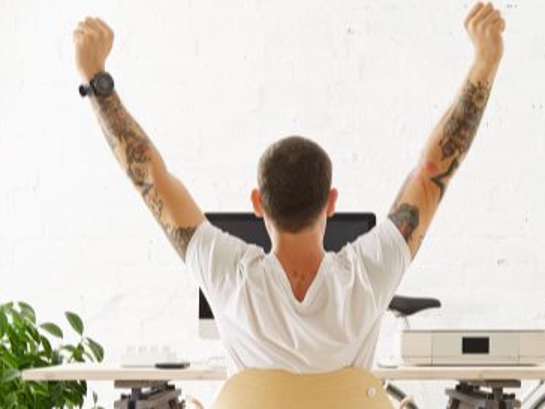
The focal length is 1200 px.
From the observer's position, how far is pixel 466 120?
2.68 meters

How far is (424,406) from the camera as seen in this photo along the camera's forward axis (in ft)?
14.5

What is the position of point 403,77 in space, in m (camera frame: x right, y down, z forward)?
(0.50, -0.48, 4.59)

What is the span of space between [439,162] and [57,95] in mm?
2328

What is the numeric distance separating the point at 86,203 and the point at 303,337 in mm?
2266

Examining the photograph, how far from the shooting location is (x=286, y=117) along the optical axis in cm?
458

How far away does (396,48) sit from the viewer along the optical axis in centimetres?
460

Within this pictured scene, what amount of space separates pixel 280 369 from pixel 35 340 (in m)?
1.51

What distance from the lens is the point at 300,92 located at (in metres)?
4.59

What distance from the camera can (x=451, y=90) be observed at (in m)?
4.55

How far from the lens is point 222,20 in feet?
15.2

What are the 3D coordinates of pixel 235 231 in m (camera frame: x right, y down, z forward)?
(-0.10, 0.08, 3.50)

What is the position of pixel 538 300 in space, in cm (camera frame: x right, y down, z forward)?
(100, 36, 447)

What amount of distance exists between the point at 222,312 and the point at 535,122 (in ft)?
7.72

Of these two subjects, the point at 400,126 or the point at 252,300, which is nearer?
the point at 252,300

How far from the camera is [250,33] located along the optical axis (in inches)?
182

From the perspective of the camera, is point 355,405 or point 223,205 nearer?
point 355,405

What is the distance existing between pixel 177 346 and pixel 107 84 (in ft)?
6.78

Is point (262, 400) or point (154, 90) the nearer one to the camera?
point (262, 400)

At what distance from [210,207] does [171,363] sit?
64.8 inches

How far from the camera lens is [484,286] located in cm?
449
